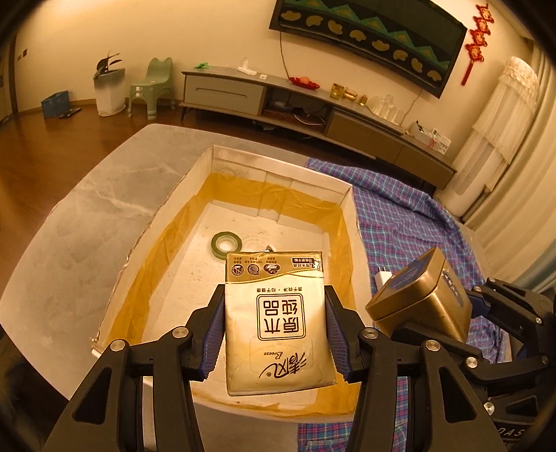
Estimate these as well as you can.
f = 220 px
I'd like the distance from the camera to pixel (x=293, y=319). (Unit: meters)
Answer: Approx. 0.10 metres.
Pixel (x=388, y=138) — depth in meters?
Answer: Approx. 1.40 metres.
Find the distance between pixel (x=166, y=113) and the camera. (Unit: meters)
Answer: Approx. 1.64 metres.
